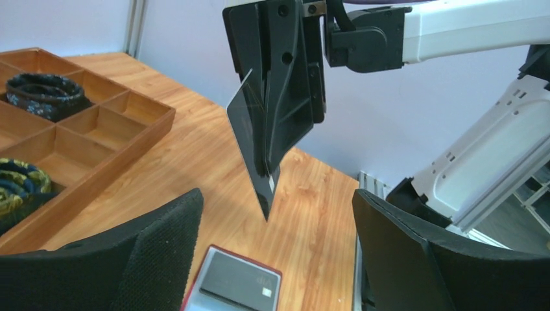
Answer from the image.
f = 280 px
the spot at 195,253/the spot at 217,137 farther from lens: the spot at 217,137
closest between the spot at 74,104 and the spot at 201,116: the spot at 74,104
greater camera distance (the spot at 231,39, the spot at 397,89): the spot at 397,89
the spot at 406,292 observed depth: 0.084m
